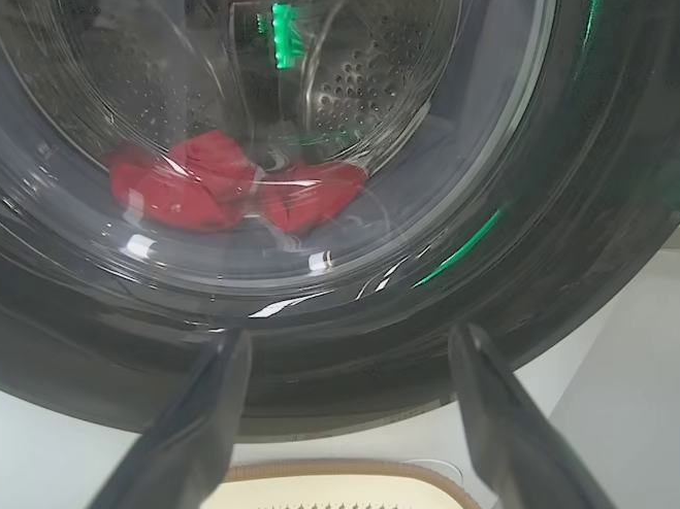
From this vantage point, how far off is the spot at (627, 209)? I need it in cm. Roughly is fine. 26 centimeters
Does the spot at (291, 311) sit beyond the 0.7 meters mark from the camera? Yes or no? No
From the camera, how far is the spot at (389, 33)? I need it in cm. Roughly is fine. 29 centimeters
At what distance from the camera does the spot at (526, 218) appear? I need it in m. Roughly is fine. 0.28 meters
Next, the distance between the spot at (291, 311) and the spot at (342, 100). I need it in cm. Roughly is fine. 14 centimeters
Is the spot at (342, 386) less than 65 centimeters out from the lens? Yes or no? Yes
